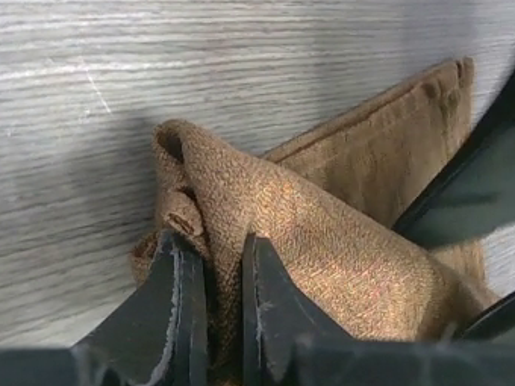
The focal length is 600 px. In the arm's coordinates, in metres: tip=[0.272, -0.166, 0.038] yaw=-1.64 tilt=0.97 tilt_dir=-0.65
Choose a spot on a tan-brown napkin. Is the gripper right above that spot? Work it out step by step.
Tan-brown napkin: pixel (300, 183)
Where the gripper would land: (164, 230)
Offset right in the picture ≈ 0.031 m
Offset up in the picture ≈ 0.013 m
Picture right, in the arm's axes = (cos(yaw), sin(yaw)) = (cos(-1.64), sin(-1.64)) = (-0.069, -0.998)
Picture up, in the arm's axes = (-sin(yaw), cos(yaw)) = (0.998, -0.069)
Move = offset right * picture right + offset up * picture up = 0.031 * (-0.069, -0.998) + 0.013 * (0.998, -0.069) = (0.011, -0.032) m
New position = tip + move = (0.272, -0.166) + (0.011, -0.032) = (0.283, -0.198) m
Distance to move = sqrt(0.011^2 + (-0.032)^2) = 0.034 m
Lined up (within 0.02 m)? 0.034 >= 0.02, so no
